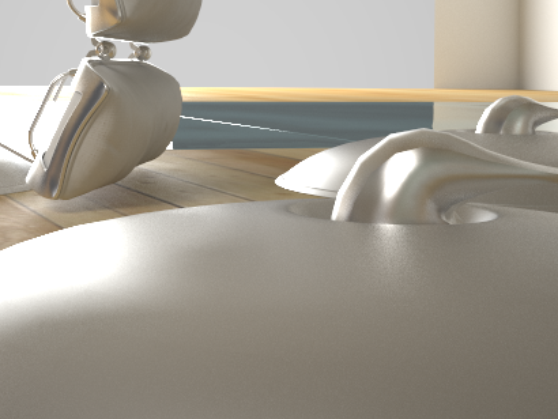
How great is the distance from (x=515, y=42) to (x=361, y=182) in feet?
25.5

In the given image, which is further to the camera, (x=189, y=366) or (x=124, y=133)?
(x=124, y=133)

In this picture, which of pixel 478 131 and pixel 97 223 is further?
pixel 478 131

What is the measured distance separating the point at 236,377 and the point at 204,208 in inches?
10.1

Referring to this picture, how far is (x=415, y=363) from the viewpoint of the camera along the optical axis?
45 centimetres

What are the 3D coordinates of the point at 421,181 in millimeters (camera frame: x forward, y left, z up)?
(618, -71, 15)

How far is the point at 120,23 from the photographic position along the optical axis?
1109 mm

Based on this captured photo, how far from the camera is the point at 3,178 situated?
51.7 inches

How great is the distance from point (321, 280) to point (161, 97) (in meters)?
0.94

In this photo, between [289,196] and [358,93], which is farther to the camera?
[358,93]

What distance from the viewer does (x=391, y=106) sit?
14.1 feet

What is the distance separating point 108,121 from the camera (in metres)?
1.13

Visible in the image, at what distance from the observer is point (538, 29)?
7992 millimetres

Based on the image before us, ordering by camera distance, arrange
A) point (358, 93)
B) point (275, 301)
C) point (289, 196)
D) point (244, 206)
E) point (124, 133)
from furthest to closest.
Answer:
point (358, 93), point (289, 196), point (124, 133), point (244, 206), point (275, 301)

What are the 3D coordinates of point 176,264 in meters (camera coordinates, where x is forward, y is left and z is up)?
(0.54, 0.05, -0.02)

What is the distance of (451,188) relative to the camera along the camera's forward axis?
2.03 feet

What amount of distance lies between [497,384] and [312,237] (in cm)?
16

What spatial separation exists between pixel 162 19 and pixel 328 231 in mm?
754

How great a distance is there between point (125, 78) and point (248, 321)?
820 millimetres

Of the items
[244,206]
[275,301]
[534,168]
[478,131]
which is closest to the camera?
[275,301]

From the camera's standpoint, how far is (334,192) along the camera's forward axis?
133 centimetres

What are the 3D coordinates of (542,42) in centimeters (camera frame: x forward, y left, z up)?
(796, -172, 109)

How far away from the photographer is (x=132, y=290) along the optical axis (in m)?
0.52
